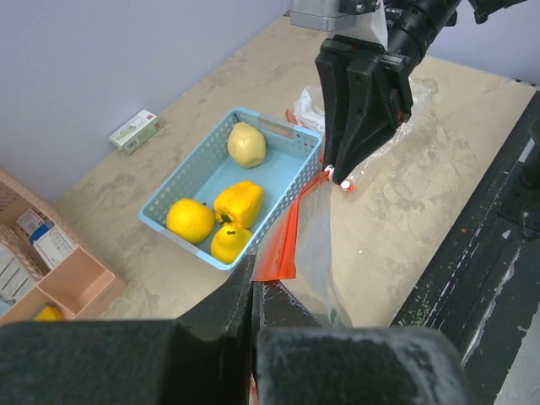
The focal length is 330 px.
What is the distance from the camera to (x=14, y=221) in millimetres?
676

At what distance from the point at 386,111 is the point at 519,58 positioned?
2.070 feet

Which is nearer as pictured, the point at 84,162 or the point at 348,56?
the point at 348,56

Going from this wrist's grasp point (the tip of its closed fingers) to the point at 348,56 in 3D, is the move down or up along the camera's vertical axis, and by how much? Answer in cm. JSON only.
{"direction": "up", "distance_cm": 14.9}

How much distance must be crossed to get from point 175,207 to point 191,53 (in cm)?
47.5

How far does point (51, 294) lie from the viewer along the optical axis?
514 mm

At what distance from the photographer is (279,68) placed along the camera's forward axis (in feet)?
2.770

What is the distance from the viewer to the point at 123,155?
0.762m

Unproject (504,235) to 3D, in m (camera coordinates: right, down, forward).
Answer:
(0.368, 0.049, 0.519)

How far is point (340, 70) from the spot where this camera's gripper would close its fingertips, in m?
0.205

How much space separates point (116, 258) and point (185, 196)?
0.572 feet

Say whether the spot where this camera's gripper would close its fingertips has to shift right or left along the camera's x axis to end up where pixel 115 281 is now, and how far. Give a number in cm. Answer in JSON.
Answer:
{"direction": "left", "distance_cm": 26.1}

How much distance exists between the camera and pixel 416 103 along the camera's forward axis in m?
0.704

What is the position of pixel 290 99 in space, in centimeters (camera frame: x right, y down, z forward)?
(3.9, -24.8, 77.3)

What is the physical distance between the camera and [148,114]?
2.551 feet

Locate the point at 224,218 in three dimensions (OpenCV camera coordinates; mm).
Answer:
(-87, 22, 573)

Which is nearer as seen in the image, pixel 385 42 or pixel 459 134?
pixel 385 42

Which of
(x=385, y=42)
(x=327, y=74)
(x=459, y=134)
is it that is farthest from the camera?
(x=459, y=134)

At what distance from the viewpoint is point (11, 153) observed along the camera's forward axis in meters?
0.630

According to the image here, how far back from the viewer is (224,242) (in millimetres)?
507

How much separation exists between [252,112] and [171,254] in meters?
0.311

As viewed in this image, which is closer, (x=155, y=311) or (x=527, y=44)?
(x=155, y=311)

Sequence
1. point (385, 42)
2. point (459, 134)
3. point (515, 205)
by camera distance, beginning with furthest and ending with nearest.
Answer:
point (459, 134), point (515, 205), point (385, 42)

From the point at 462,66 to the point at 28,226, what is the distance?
101.2 centimetres

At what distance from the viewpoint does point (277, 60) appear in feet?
2.844

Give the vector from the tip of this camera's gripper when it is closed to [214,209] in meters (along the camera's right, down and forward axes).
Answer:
(-0.106, -0.017, 0.483)

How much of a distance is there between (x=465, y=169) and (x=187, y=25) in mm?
693
